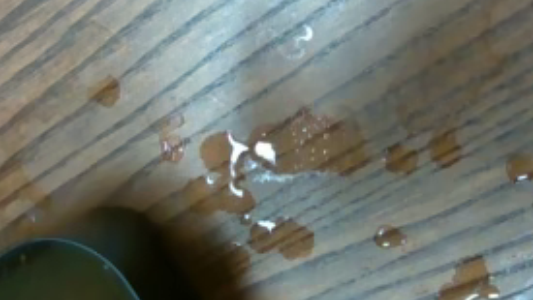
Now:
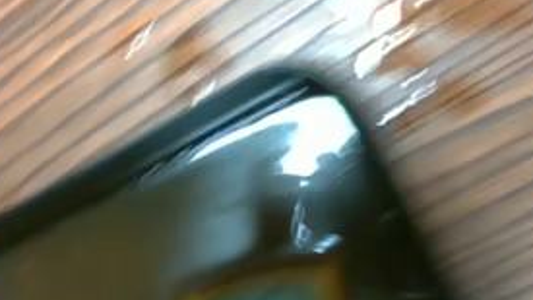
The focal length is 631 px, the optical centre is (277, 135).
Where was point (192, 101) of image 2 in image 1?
[20, 235]
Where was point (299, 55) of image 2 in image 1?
[125, 190]
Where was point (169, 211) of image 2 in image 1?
out of view
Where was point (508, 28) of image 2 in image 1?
[341, 168]
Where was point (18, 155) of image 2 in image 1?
out of view
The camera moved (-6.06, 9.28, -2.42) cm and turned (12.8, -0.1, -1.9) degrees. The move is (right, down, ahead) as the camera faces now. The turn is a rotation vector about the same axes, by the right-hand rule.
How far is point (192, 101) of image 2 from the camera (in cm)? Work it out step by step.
Same point in image 1: (20, 235)
Lens distortion: small
With the camera's turn undone = (20, 235) rotated by (-12.8, 0.1, 1.9) degrees = (0, 378)
Shift in y = 378 - 101 = 277 px
Pixels from centre = 378 - 135 = 243 px
Depth = (focal length * move down - pixels from centre * move ahead) / shift = (631 * 9.28 - 243 * (-2.42)) / 277 = (5855.68 - (-588.06)) / 277 = 6443.74 / 277 = 23.3 cm
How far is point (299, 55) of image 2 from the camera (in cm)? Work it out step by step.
Same point in image 1: (125, 190)
Lens distortion: small
With the camera's turn undone = (125, 190) rotated by (-12.8, 0.1, 1.9) degrees = (115, 332)
Shift in y = 332 - 55 = 277 px
Pixels from centre = 332 - 135 = 197 px
Depth = (focal length * move down - pixels from centre * move ahead) / shift = (631 * 9.28 - 197 * (-2.42)) / 277 = (5855.68 - (-476.74)) / 277 = 6332.42 / 277 = 22.9 cm
